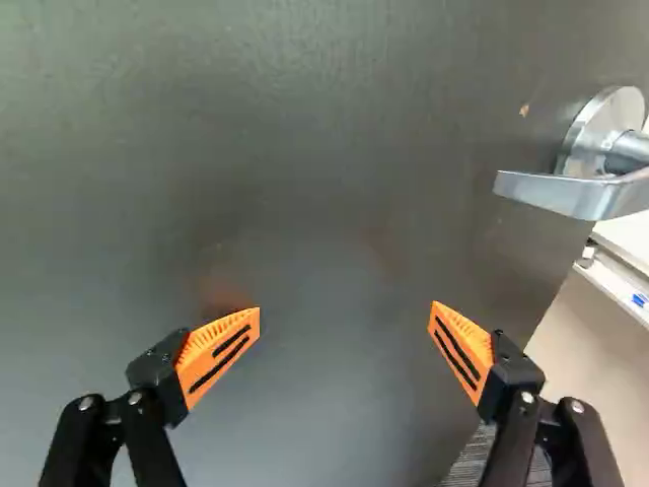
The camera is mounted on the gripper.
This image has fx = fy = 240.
Operator: How far does the camera sit from the spot at (578, 440) (millimeters)? Format: JSON
Robot: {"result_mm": 85}
Operator: How far does the camera sit from the spot at (461, 379) (millimeters)? Format: JSON
Robot: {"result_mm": 138}
Operator: How far does the camera sit from the spot at (123, 420) (millimeters)? Format: JSON
Robot: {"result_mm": 95}
Operator: How far does the camera sit from the spot at (457, 323) (millimeters)? Format: JSON
Robot: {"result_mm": 149}
